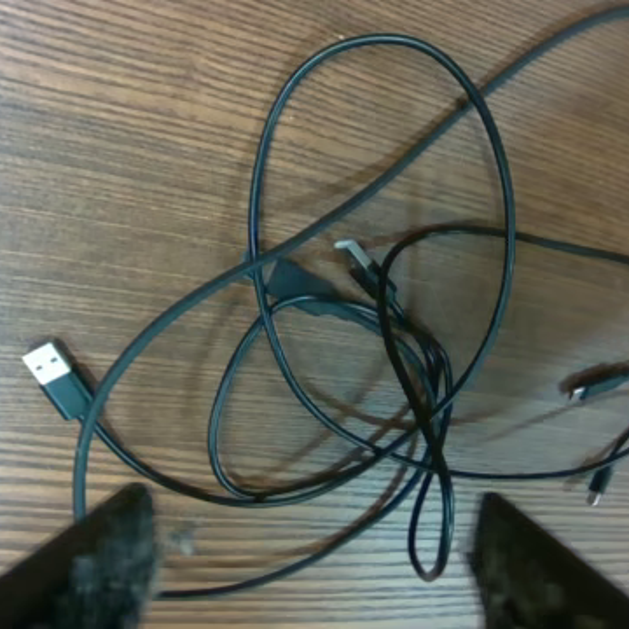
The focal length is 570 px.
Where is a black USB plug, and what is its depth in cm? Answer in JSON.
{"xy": [49, 366], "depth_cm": 20.5}
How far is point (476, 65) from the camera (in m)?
0.218
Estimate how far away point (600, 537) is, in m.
0.344
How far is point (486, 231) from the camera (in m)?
0.243
